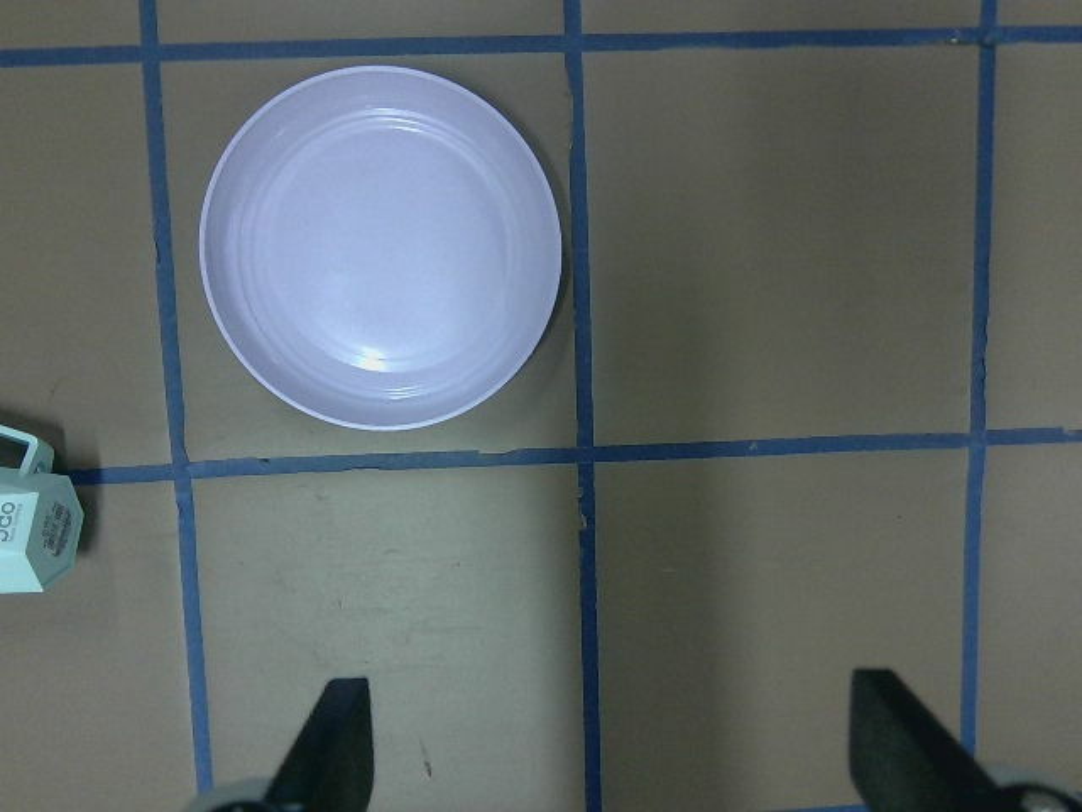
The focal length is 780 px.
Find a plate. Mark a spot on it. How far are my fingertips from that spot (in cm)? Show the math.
Where the fingertips would meet: at (606, 690), depth ≈ 16.0 cm
Plate: at (381, 252), depth ≈ 45.4 cm
Forward = object depth - fingertip depth = 45.4 - 16.0 = 29.4 cm
Right of the fingertips ≈ -10.8 cm
Down from the fingertips ≈ -14.8 cm
Total distance = sqrt(forward^2 + right^2 + down^2) = sqrt(29.4^2 + (-10.8)^2 + (-14.8)^2) = 34.6 cm
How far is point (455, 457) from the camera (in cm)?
47.3
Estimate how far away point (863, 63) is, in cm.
45.8
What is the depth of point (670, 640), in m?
0.488
